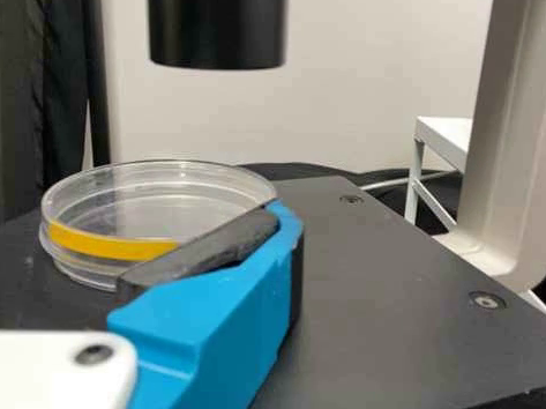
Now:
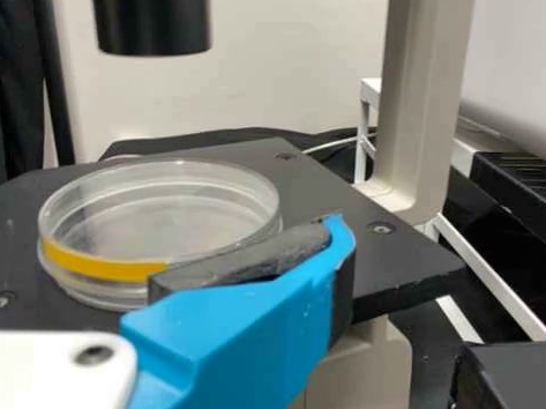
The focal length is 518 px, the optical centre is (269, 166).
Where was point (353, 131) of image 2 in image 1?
[404, 172]
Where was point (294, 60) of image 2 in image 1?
[343, 94]
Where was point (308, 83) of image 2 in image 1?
[356, 118]
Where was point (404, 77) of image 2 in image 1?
[507, 113]
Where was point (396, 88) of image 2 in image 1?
[495, 125]
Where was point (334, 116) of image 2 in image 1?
[382, 153]
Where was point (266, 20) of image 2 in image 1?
[316, 51]
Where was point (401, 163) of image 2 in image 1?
[496, 214]
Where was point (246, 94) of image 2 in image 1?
[291, 126]
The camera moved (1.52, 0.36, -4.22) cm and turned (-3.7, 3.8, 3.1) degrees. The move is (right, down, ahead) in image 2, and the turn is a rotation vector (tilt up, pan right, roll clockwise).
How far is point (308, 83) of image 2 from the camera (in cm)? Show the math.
Same point in image 1: (356, 118)
Lens distortion: small
Without the rotation = (356, 118) rotated by (3.7, -3.8, -3.1) degrees = (318, 81)
Disparity in x = 318 - 308 = 10 px
Pixels from centre = 318 - 269 = 49 px
Depth = (focal length * move right - pixels from centre * move ahead) / disparity = (518 * 1.52 - 49 * (-4.22)) / 10 = (787.36 - (-206.78)) / 10 = 994.14 / 10 = 99.4 cm
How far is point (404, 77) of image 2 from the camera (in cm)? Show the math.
Same point in image 1: (507, 113)
Lens distortion: small
Without the rotation = (507, 113) rotated by (3.7, -3.8, -3.1) degrees = (465, 69)
Disparity in x = 465 - 404 = 61 px
Pixels from centre = 465 - 269 = 196 px
Depth = (focal length * move right - pixels from centre * move ahead) / disparity = (518 * 1.52 - 196 * (-4.22)) / 61 = (787.36 - (-827.12)) / 61 = 1614.48 / 61 = 26.5 cm
